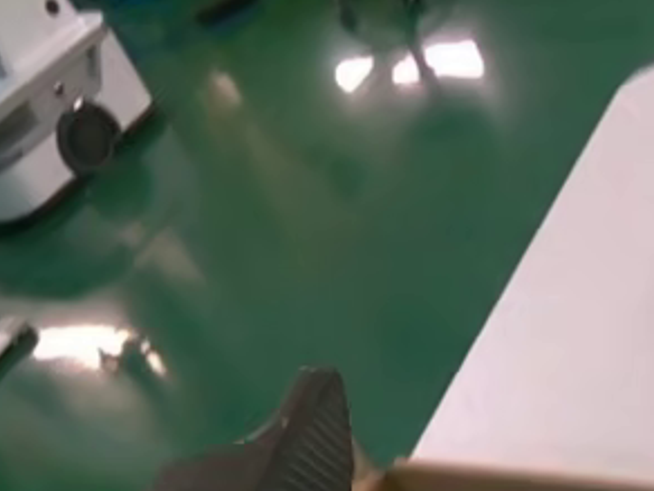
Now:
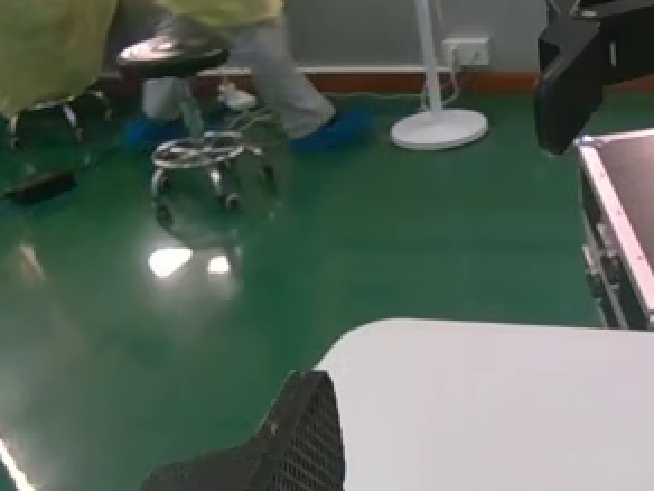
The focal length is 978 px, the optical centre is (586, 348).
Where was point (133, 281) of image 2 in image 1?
[325, 95]
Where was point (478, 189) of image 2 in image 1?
out of view
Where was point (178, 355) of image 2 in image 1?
[384, 162]
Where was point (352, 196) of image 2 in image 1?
out of view
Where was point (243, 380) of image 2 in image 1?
[452, 182]
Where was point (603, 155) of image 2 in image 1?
out of view
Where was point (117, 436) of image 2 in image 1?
[338, 247]
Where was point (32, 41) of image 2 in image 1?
out of view
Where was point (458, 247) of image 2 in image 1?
out of view
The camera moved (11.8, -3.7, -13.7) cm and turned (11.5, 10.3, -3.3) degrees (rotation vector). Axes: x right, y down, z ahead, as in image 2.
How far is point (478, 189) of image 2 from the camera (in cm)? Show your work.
Match in image 1: out of view, so can't triangulate
Depth by eye ≈ 308.3 cm
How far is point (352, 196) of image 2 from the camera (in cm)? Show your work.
Match in image 1: out of view, so can't triangulate
Depth by eye ≈ 304.6 cm
